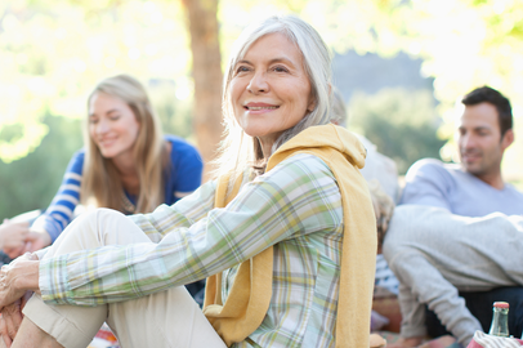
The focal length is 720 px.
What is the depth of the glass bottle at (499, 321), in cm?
223.6
